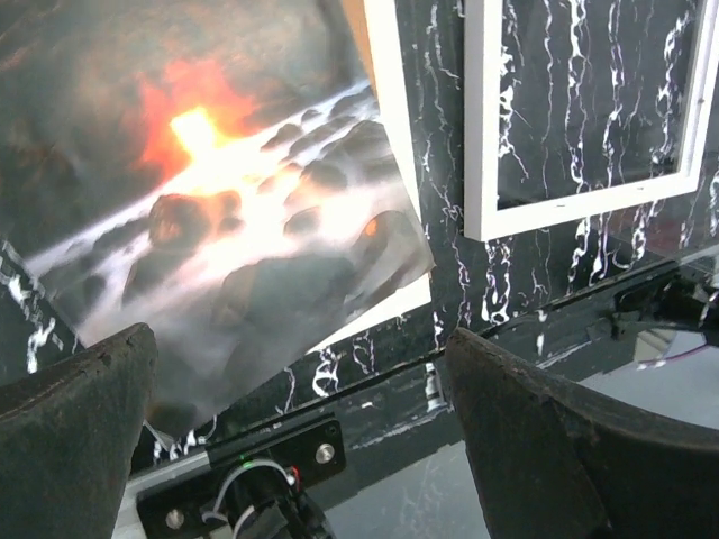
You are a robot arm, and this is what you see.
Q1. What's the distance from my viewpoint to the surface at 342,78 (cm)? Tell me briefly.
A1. Relative to the camera, the surface at 342,78 sits at a depth of 39.2 cm.

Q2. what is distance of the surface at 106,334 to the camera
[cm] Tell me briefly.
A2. From where the picture was taken, the surface at 106,334 is about 34.7 cm away.

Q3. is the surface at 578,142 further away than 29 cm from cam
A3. yes

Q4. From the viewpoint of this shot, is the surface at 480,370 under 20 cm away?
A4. yes

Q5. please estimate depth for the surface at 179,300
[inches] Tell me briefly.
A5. The z-distance from the camera to the surface at 179,300 is 14.6 in.

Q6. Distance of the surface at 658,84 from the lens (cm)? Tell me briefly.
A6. The range from the camera to the surface at 658,84 is 59.3 cm.

